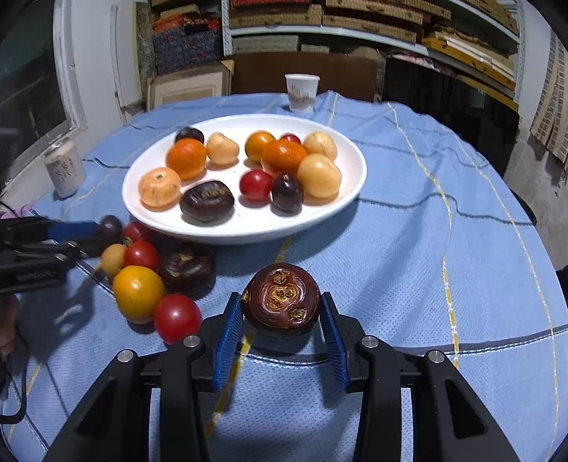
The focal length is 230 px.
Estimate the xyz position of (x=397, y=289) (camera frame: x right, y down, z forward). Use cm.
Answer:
(8.3, 4.2, 15.0)

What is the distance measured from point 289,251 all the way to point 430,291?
0.118 metres

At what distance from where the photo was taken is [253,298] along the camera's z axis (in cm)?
11.0

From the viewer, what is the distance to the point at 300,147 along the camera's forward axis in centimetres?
21.8

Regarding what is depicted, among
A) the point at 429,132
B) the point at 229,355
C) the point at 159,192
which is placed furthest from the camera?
the point at 429,132

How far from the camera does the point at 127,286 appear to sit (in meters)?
0.115

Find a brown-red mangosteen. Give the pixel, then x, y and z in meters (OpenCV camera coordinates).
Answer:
(279, 292), at (-0.002, 0.031, 0.112)

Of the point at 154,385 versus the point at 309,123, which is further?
the point at 309,123

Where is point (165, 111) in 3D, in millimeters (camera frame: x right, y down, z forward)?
(-337, -349, 533)

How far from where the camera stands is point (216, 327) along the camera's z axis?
8.6 cm

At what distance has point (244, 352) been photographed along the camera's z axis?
0.122 metres

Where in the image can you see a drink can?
[63,169]

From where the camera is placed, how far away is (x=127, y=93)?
1074 mm

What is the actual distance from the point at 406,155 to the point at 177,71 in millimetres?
1556

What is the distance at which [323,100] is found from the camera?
0.525 metres

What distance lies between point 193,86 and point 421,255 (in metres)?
1.507

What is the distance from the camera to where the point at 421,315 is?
0.134 meters

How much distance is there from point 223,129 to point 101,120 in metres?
1.350

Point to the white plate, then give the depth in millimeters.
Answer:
(243,236), 140 millimeters

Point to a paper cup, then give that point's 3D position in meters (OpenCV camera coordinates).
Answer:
[302, 93], at (0.038, -0.288, 0.417)

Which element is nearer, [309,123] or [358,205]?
[358,205]
